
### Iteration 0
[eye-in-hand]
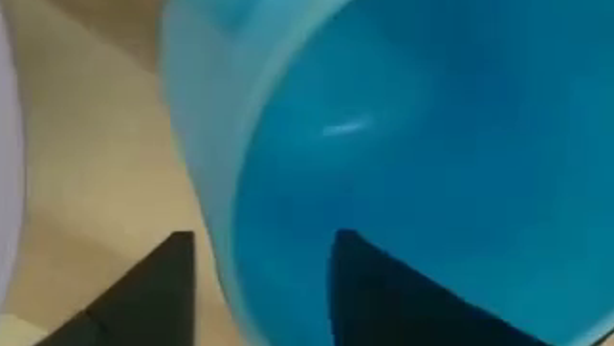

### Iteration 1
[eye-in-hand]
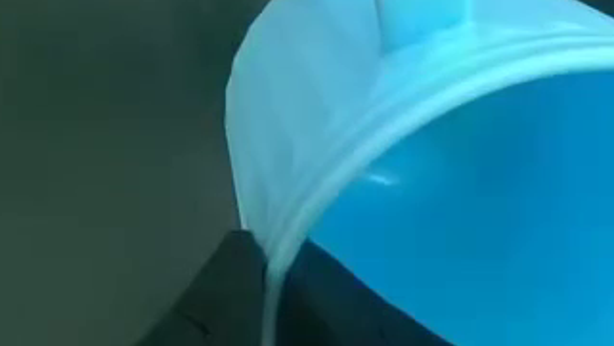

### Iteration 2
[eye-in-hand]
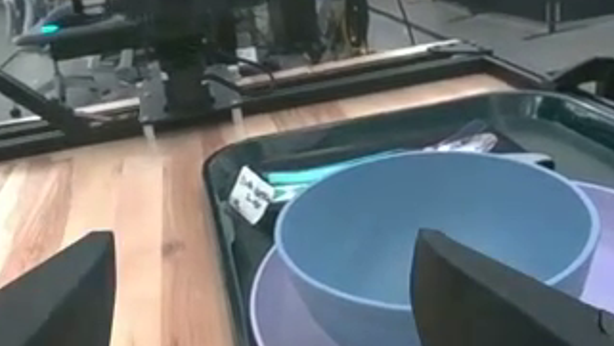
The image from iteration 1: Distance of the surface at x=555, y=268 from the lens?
15.1 cm
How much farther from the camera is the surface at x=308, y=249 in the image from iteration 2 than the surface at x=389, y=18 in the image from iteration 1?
25.2 cm
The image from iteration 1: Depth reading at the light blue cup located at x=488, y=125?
15.9 cm
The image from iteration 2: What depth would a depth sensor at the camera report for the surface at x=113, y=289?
9.9 cm
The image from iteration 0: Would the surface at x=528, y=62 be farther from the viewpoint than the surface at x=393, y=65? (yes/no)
No
